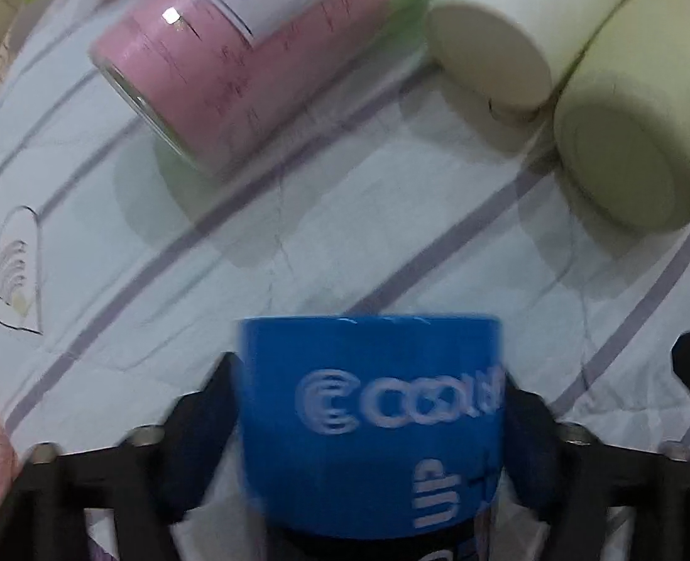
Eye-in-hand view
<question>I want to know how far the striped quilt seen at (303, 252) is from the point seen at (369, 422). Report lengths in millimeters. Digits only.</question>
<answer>77</answer>
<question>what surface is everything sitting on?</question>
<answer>white cloth with purplish-grey stripes</answer>
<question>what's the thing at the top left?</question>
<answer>It's a pink cylindrical container, like a can or bottle, lying on its side.</answer>
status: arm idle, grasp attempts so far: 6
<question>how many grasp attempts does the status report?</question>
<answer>The status reports 6 grasp attempts so far.</answer>
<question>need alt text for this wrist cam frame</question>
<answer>A blue-topped cylinder with white lettering sits between dark gripper fingers, with pink and pale containers lying on a striped cloth beyond.</answer>
